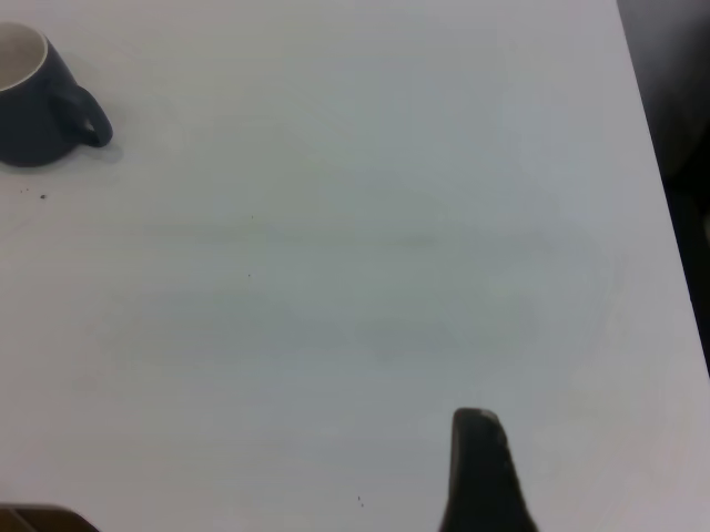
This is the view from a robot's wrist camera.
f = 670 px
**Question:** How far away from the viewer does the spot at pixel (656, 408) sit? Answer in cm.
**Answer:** 47.6

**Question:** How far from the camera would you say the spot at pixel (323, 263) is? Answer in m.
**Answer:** 0.531

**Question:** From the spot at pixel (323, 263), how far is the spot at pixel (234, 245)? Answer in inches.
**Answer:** 2.9

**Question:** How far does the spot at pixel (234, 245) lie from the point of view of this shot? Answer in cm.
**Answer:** 53.8

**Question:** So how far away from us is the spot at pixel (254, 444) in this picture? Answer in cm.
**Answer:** 46.0

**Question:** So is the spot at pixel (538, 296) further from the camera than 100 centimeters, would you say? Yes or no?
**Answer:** no

